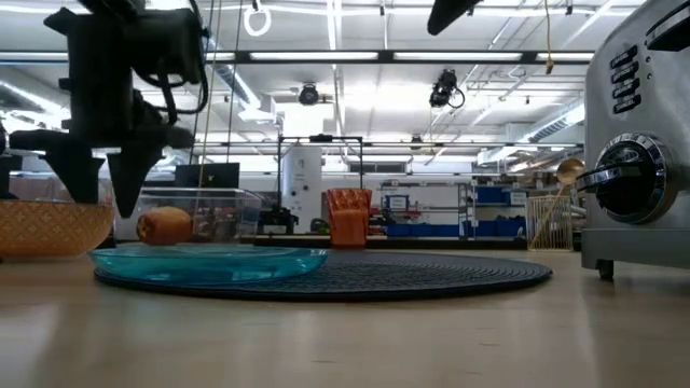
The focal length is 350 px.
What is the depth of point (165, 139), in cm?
34.7
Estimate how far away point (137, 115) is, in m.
0.40
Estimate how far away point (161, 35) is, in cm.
35.1
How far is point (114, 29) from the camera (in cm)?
36.8
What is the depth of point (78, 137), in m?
0.37
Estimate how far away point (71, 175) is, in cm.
37.6
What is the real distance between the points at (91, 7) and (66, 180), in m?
0.19
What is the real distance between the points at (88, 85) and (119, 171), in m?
0.09
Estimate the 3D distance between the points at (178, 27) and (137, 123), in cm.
10.4
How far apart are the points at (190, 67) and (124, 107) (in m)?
0.08
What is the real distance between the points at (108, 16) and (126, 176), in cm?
18.2
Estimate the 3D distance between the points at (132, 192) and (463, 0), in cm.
40.8
